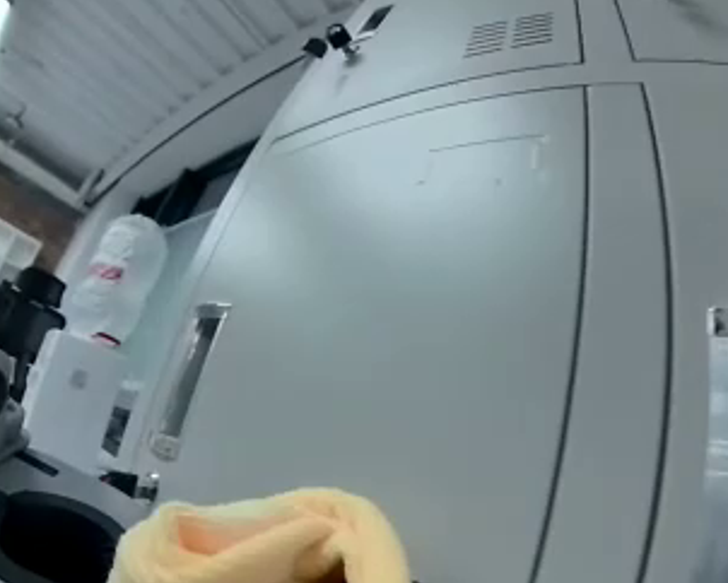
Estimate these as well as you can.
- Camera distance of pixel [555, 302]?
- 13 centimeters
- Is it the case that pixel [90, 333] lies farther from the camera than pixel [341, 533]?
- yes
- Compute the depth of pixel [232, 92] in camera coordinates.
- 264 centimeters
